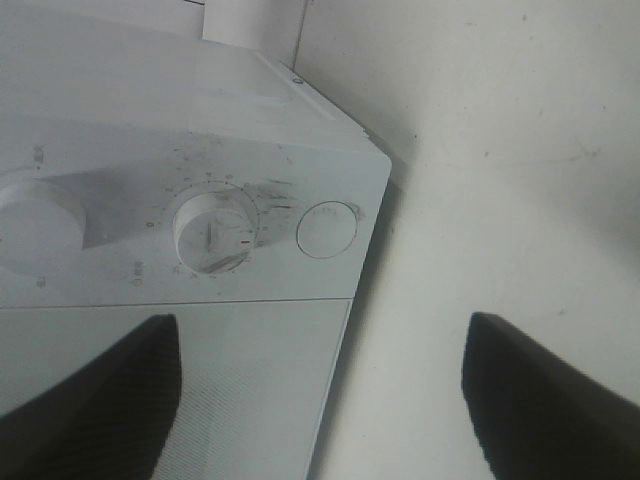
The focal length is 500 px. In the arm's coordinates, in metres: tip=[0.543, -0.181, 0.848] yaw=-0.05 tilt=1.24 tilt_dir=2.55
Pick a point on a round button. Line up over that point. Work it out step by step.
Round button: at (327, 230)
Where the gripper would land: (623, 337)
Offset right in the image: about -0.132 m
Offset up in the image: about 0.048 m
Image right, in the arm's axes = (cos(yaw), sin(yaw)) = (cos(-0.05), sin(-0.05)) = (0.999, -0.050)
Image up, in the arm's axes = (-sin(yaw), cos(yaw)) = (0.050, 0.999)
Move = offset right * image right + offset up * image up = -0.132 * (0.999, -0.050) + 0.048 * (0.050, 0.999) = (-0.129, 0.055) m
Goal = tip + move = (0.543, -0.181) + (-0.129, 0.055) = (0.414, -0.126) m
Distance to move = sqrt((-0.129)^2 + 0.055^2) = 0.140 m
Lined up before moving (within 0.02 m)? 0.140 >= 0.02, so no
